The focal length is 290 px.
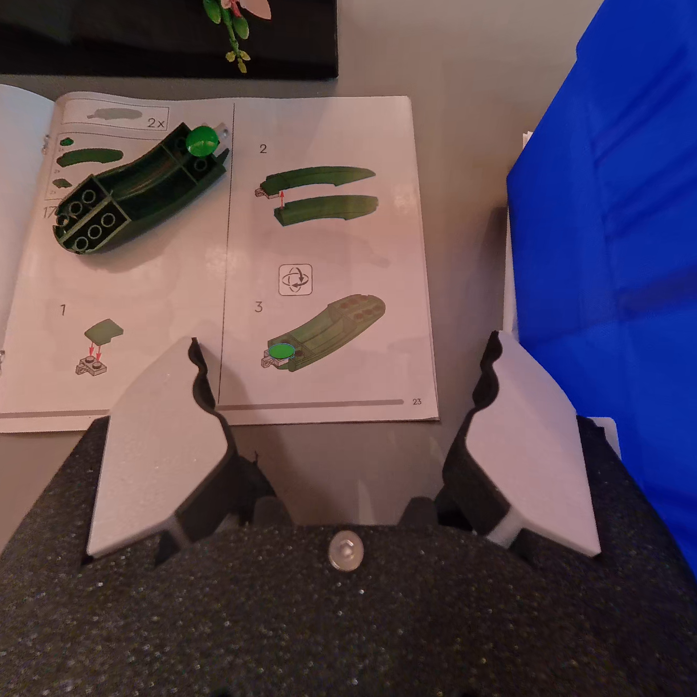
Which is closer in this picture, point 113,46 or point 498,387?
point 498,387

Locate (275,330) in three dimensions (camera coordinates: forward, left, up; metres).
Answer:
(0.136, 0.034, 0.009)

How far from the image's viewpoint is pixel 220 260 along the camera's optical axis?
0.143 metres

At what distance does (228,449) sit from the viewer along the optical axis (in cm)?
7.0

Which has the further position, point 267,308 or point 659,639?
point 267,308

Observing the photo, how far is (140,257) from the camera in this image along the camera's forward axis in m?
0.142

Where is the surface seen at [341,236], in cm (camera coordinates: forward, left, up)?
(14.6, 0.3, 5.6)

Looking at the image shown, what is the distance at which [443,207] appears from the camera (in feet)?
0.493

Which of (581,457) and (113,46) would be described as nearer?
(581,457)

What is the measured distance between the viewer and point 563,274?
99mm

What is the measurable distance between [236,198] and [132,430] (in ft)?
0.405

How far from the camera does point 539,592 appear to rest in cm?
4.5

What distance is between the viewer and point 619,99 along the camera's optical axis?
0.253 ft

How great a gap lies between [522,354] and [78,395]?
18.3cm

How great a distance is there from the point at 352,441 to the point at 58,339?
0.141 meters

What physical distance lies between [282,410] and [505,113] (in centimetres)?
19.9

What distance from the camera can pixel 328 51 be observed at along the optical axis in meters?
0.151

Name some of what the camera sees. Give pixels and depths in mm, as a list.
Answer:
- dark green leaf assembly [139,196]: 139 mm
- bright green round tile [202,140]: 140 mm
- open instruction booklet [321,245]: 145 mm
- blue bin [622,226]: 75 mm
